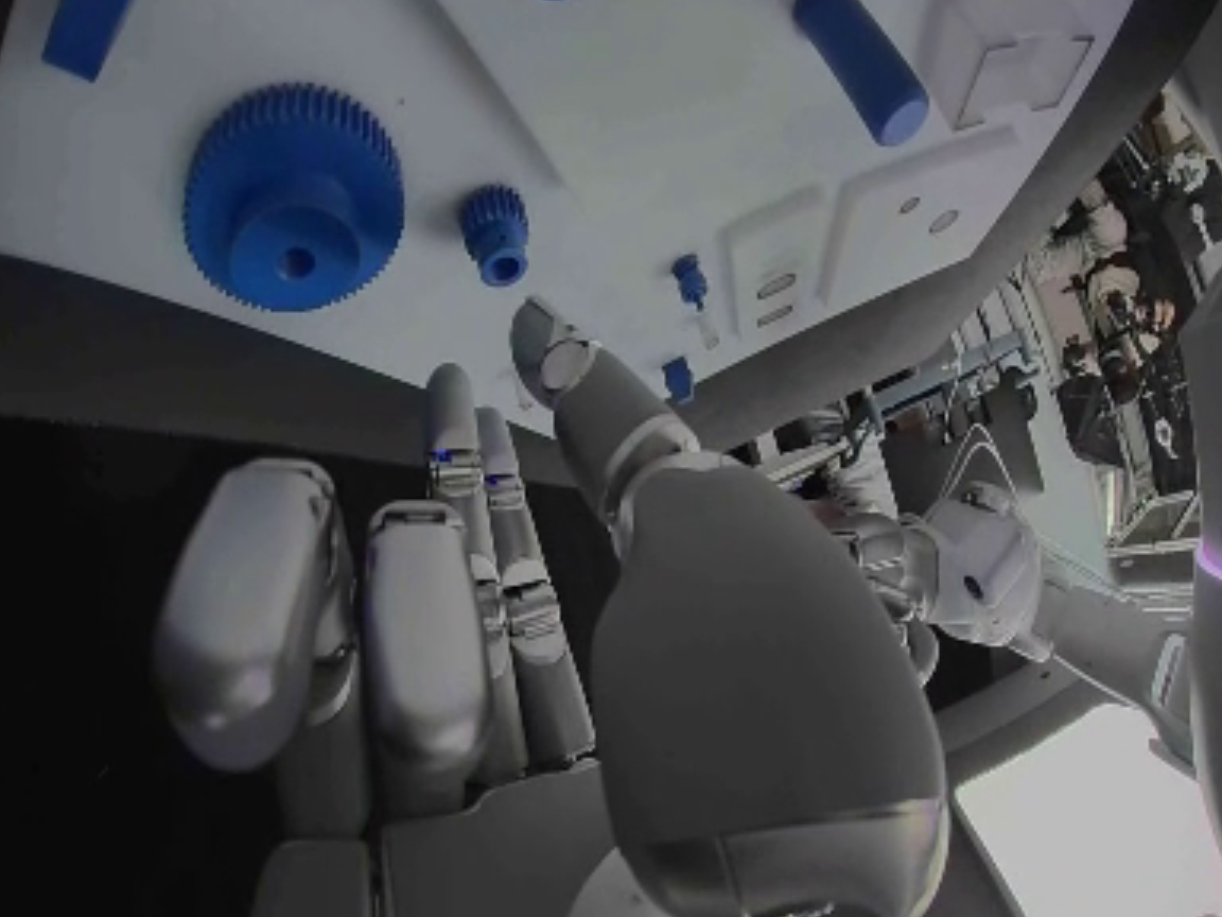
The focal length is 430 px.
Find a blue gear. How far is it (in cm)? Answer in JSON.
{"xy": [498, 230], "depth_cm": 11.7}
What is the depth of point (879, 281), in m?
0.257
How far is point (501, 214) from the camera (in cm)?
11.7
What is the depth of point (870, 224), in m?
0.181
